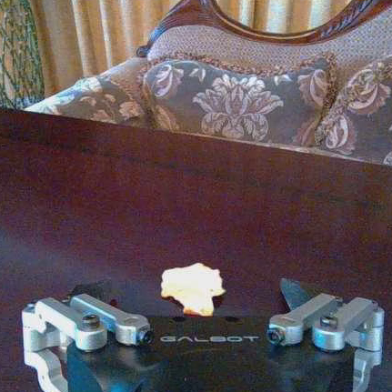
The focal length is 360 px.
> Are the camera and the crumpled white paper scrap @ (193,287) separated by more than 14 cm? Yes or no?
yes
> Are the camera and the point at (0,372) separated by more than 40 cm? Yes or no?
no
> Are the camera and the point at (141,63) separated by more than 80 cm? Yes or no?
yes
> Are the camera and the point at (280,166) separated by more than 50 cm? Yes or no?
no
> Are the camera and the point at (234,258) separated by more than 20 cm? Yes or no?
yes
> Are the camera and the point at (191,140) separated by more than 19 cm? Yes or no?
yes
